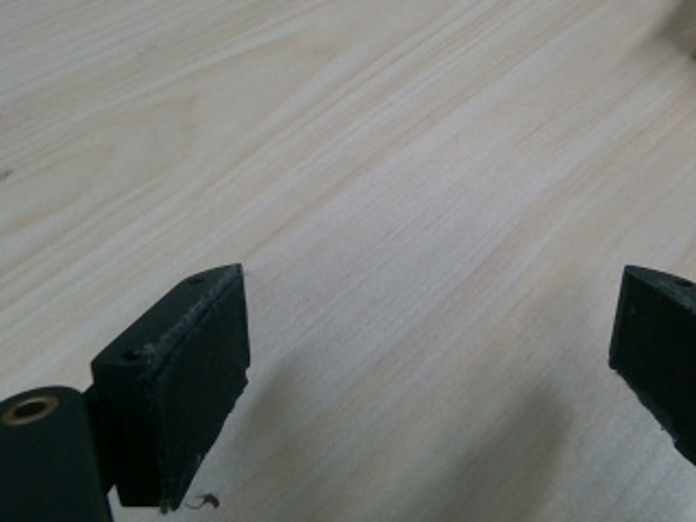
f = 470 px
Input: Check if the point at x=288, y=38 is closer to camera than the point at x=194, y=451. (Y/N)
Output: N
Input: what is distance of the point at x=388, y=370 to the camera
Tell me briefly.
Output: About 11.5 cm from the camera.
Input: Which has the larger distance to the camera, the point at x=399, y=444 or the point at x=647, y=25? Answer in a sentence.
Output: The point at x=647, y=25 is further away.
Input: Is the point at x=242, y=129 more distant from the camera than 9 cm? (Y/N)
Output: Y
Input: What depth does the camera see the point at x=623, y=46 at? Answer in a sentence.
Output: It's 17.1 cm away.
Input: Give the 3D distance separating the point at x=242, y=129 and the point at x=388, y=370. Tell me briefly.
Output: ~9.2 cm
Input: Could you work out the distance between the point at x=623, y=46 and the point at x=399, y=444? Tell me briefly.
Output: Just about 16.8 cm.
